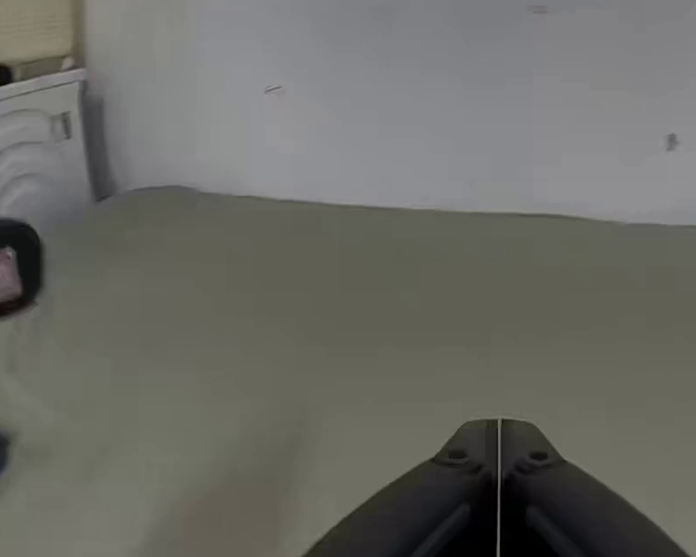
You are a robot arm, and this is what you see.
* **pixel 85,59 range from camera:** 141.0 cm
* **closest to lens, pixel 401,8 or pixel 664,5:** Pixel 664,5
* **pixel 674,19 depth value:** 81.3 cm
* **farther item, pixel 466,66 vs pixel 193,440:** Pixel 466,66
